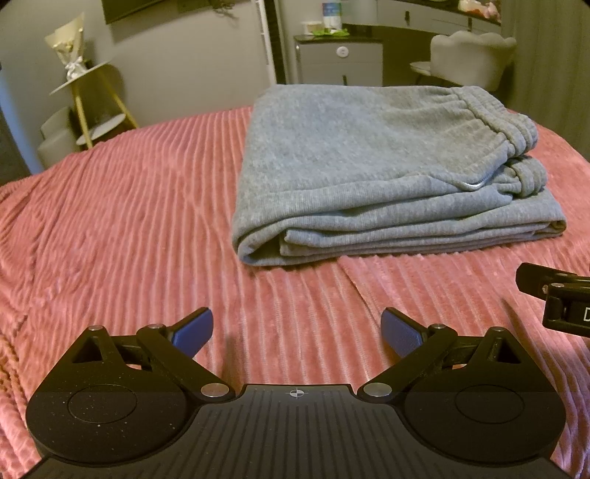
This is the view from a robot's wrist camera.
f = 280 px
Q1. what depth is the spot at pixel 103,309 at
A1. 19 centimetres

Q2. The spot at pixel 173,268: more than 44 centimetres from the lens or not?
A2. no

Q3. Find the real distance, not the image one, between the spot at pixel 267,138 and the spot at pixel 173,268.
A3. 14 centimetres

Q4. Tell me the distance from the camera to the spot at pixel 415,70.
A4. 109 centimetres

